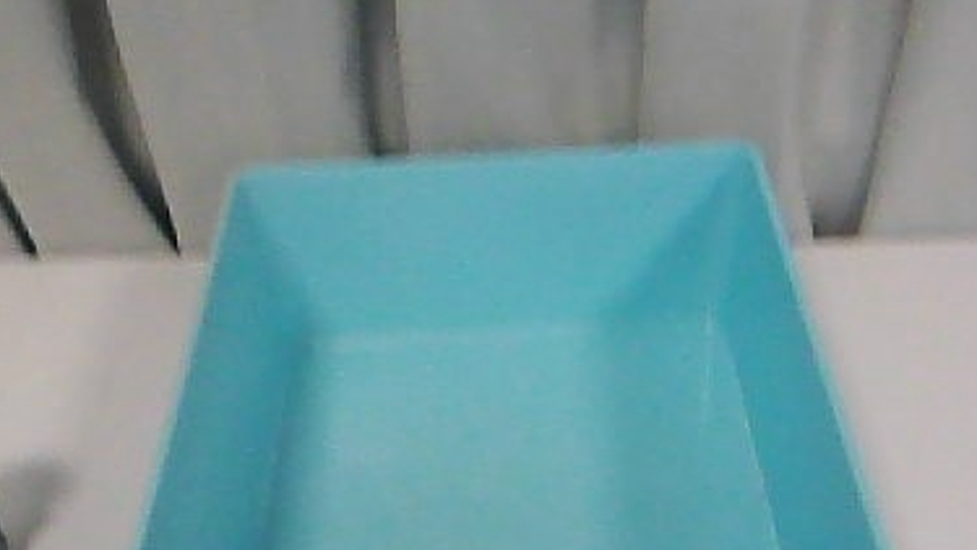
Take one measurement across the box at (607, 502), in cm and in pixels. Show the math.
Physical size ≈ 23.5 cm
Edges: (144, 534), (859, 486)
Size in pixels = √((859 - 144)² + (534 - 486)²) = 717 px
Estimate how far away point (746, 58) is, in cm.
59.1
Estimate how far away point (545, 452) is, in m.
0.57
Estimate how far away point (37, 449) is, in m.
0.59
